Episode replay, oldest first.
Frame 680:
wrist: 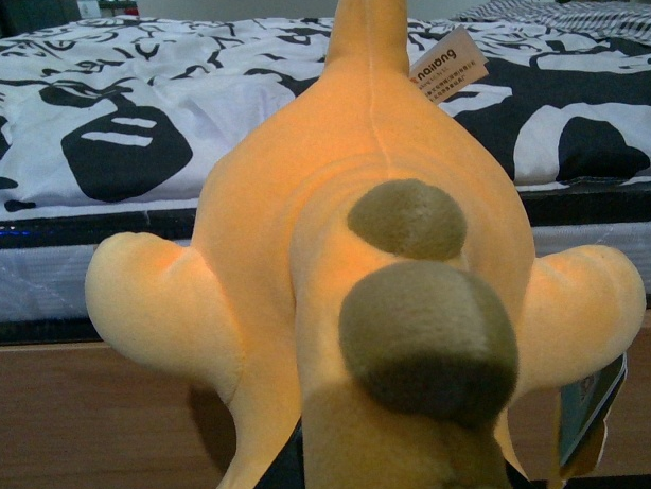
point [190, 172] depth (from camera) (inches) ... 9
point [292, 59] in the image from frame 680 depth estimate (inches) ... 20
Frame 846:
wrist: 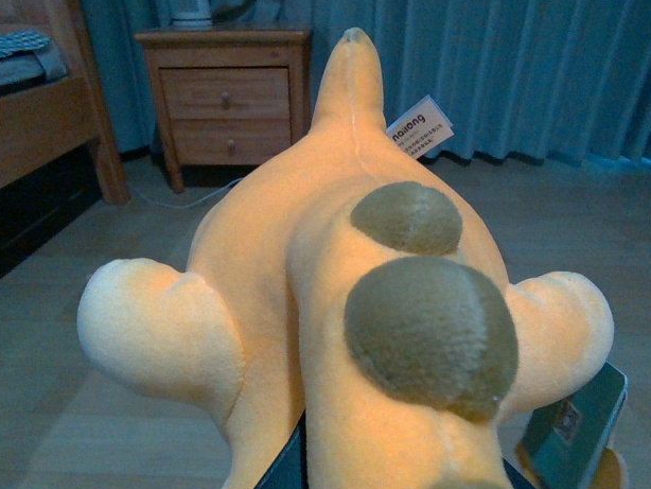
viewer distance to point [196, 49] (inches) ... 47
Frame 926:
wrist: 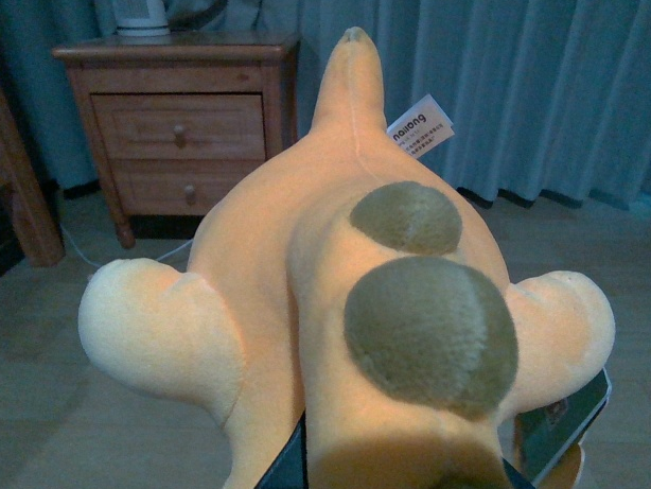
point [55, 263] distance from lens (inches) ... 44
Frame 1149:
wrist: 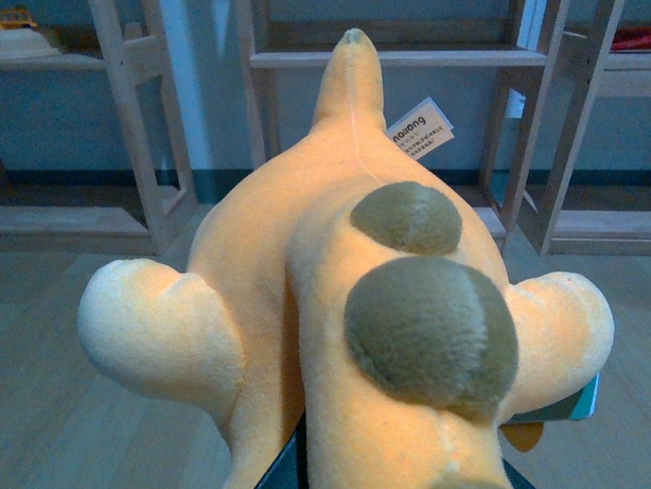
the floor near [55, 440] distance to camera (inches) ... 27
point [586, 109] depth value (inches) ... 39
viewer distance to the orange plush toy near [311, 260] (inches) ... 3
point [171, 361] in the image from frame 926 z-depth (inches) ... 5
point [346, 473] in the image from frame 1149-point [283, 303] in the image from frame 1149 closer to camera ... point [346, 473] in the image from frame 1149
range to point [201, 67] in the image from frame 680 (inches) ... 19
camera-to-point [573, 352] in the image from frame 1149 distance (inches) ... 5
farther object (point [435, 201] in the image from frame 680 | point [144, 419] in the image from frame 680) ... point [144, 419] in the image from frame 680
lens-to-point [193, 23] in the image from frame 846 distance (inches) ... 51
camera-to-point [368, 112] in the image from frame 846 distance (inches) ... 7
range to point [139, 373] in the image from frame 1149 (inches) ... 5
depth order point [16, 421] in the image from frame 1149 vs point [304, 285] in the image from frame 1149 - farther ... point [16, 421] in the image from frame 1149
